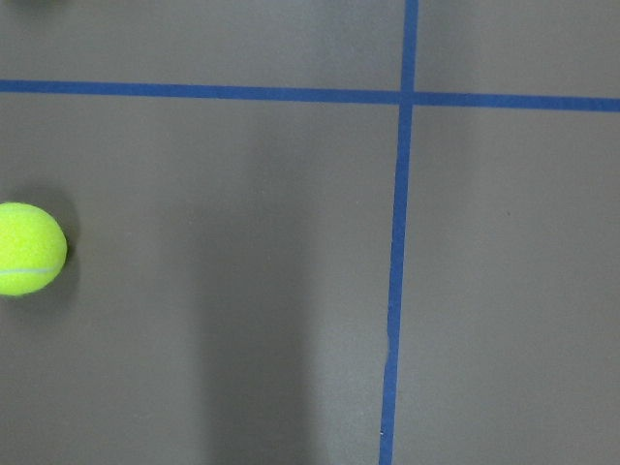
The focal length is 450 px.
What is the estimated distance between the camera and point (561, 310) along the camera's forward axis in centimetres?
35.9

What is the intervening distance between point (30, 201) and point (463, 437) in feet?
1.330

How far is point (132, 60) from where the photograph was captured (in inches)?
14.53

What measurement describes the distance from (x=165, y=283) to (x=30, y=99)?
191 millimetres

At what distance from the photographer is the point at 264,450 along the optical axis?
36.7cm

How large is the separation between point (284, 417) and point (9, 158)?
1.030 feet

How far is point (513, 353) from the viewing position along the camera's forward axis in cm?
36.0

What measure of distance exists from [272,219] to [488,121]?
0.628 feet

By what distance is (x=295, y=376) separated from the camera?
1.200 feet

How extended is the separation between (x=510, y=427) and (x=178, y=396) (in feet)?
0.890

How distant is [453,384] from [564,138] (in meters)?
0.217

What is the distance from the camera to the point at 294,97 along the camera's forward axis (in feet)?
1.197

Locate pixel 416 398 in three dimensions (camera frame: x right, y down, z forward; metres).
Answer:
(0.086, 0.136, 0.363)

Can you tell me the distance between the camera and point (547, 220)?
35.9 centimetres

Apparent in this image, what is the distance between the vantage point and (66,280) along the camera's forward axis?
1.215ft

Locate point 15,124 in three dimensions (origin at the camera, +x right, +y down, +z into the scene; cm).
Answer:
(-24.7, -8.9, 37.2)

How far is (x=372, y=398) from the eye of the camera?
14.33 inches

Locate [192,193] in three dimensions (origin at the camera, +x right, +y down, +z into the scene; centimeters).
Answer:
(-9.7, -3.1, 36.8)
